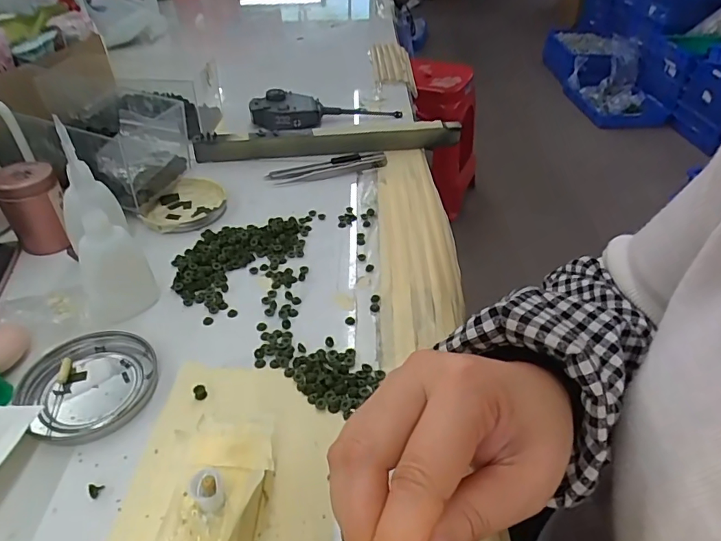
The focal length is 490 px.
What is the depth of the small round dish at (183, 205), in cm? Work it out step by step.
Edges: (139, 214), (222, 214)
Physical span ≈ 7.9 cm
Apparent span = 222 - 139 = 83 px
Distance from the camera = focal length · physical span / apparent span = 490 · 7.9 / 83 = 46.6 cm
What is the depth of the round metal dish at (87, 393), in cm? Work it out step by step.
Edges: (16, 388), (155, 387)
Physical span ≈ 8.7 cm
Apparent span = √((155 - 16)² + (388 - 387)²) = 139 px
Distance from the camera = focal length · physical span / apparent span = 490 · 8.7 / 139 = 30.7 cm
